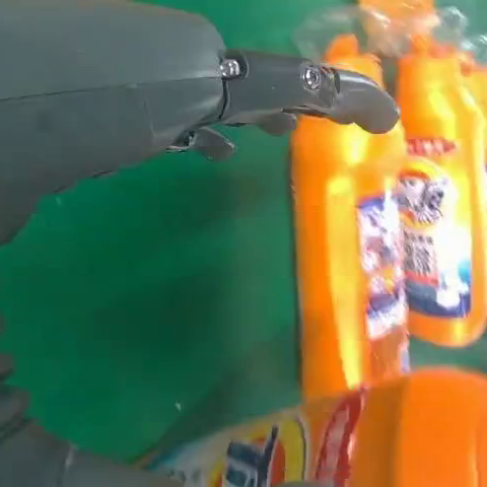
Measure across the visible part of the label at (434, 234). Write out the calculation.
Actual span ~ 16.0 cm
Edge pixels: (426, 140), (442, 316)
Span in the image = sqrt((442 - 426)**2 + (316 - 140)**2) = 177 px
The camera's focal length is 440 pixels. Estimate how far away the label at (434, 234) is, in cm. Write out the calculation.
Depth = focal length * actual span / span in the image = 440 * 16.0 / 177 = 39.8 cm
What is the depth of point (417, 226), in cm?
38.4
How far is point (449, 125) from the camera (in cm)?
36.8
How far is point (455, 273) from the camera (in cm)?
39.4
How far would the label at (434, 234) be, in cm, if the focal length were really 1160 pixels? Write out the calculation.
Depth = focal length * actual span / span in the image = 1160 * 16.0 / 177 = 104.9 cm
